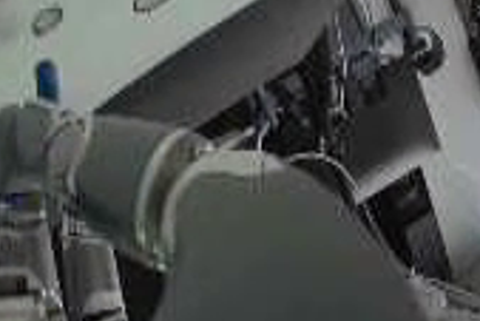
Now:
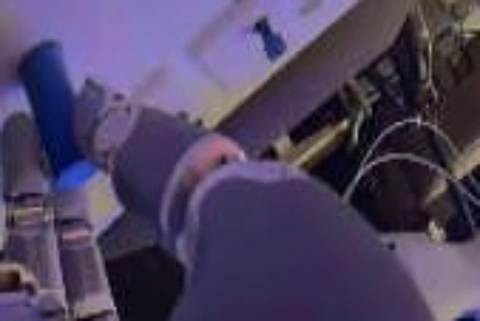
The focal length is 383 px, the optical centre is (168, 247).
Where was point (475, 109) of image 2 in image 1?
[383, 135]
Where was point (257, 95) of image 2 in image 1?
[104, 110]
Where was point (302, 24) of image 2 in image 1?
[151, 23]
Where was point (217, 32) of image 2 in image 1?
out of view
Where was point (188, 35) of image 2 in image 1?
out of view
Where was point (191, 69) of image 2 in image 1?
out of view
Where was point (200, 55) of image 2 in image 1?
out of view
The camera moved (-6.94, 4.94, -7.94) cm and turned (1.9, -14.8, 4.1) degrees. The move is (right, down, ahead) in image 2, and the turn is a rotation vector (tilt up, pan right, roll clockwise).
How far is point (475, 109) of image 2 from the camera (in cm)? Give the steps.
In image 1: (383, 135)
Lens distortion: too large to triangulate
Depth ≈ 118.4 cm
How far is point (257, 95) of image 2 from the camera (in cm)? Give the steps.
In image 1: (104, 110)
Lens distortion: too large to triangulate
Depth ≈ 36.8 cm
